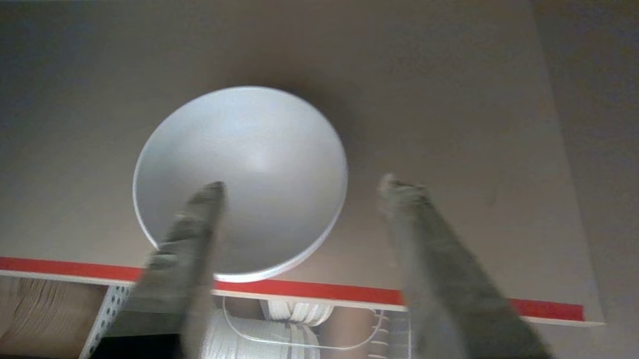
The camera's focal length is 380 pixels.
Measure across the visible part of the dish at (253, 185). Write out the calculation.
True size ≈ 12.3 cm
Edges: (151, 134), (333, 226)
Size in pixels = √((333 - 151)² + (226 - 134)²) = 204 px
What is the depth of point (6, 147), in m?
0.302
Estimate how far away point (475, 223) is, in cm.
25.0
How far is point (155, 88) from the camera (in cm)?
32.0
